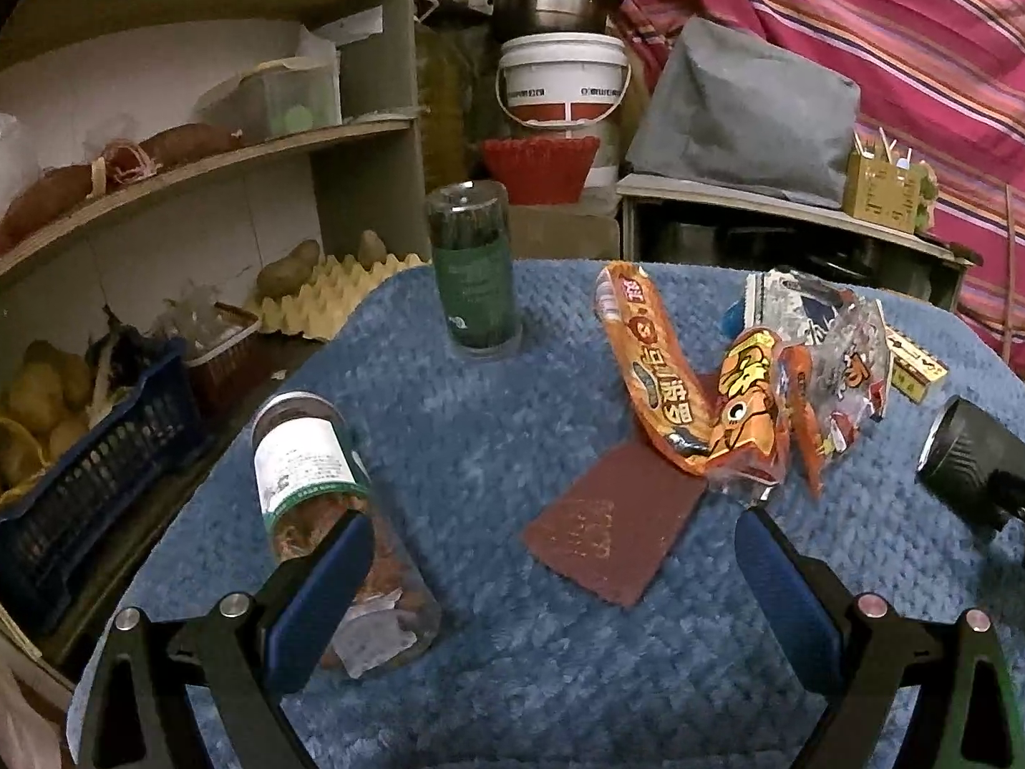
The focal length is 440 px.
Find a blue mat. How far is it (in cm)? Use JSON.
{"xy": [552, 650], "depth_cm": 15.3}
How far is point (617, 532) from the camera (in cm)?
18.7
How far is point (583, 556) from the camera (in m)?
0.177
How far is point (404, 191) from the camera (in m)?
0.714
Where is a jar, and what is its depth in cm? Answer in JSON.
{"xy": [306, 467], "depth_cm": 16.9}
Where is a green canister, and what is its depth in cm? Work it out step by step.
Location: (476, 270)
Opposite edges: (434, 271), (513, 264)
Apparent size = sqrt((513 - 434)**2 + (271 - 264)**2) = 79 px
Physical size ~ 5.5 cm
Distance from the camera = focal length * physical size / apparent size = 440 * 5.5 / 79 = 30.6 cm
